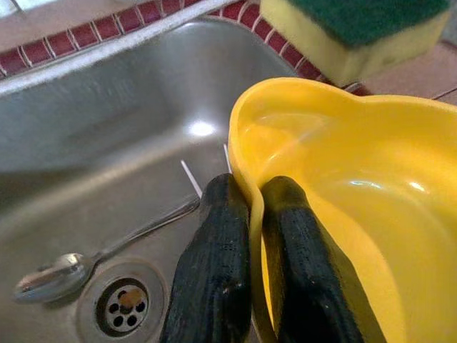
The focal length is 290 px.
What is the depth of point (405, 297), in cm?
11.6
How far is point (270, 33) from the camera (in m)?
0.201
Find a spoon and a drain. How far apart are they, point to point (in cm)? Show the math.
Spoon: at (64, 267), depth ≈ 27.3 cm
Drain: at (123, 304), depth ≈ 27.1 cm
Gap across the image ≈ 6.7 cm
Depth gap = 27.3 − 27.1 = 0.2 cm
Straight-line distance = √(gap across the image² + depth gap²) = √(6.7² + 0.2²) = 6.7 cm
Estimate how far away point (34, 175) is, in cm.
29.1
